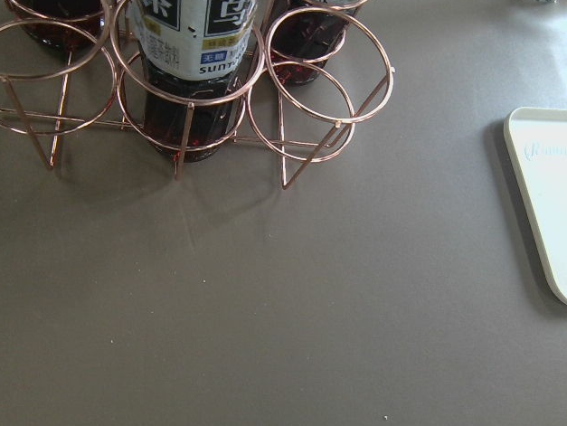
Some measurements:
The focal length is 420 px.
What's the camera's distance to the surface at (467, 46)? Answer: 48.4 cm
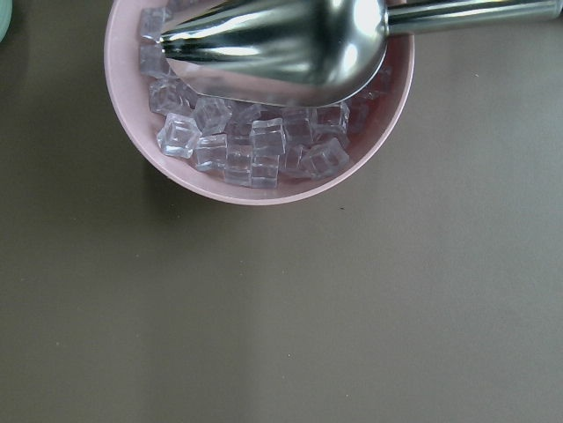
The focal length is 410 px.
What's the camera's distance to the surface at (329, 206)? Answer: 34.9 cm
